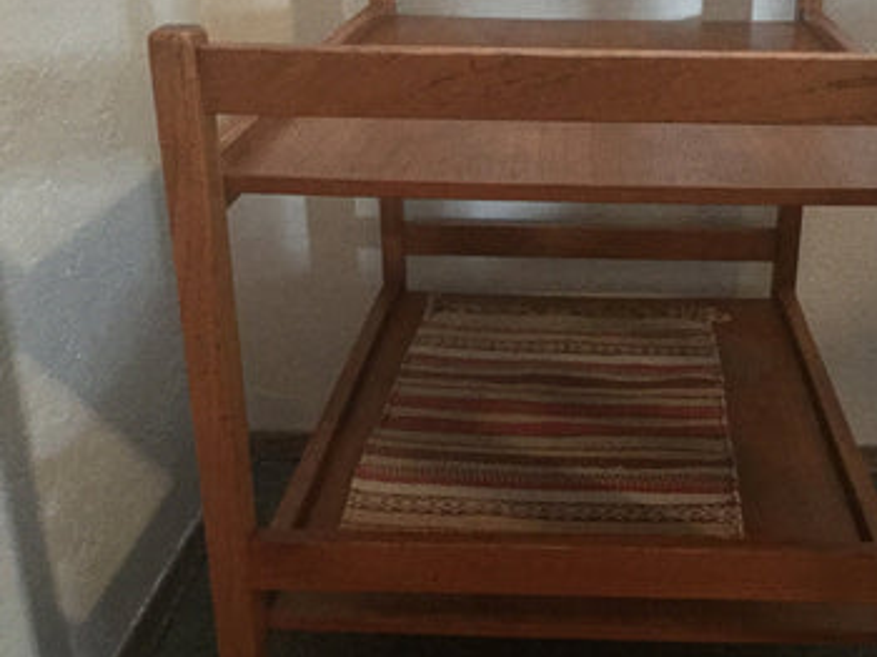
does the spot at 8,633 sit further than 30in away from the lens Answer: yes
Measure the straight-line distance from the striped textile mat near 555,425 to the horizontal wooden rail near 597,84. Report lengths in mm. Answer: Best guess: 371mm.
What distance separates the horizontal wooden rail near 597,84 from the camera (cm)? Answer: That's 99.0cm.
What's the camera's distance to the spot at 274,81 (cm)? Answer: That's 99.9cm.
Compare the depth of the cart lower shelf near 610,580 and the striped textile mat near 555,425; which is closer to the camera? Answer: The cart lower shelf, it seems.
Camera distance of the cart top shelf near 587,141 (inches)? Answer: Close to 46.6in.
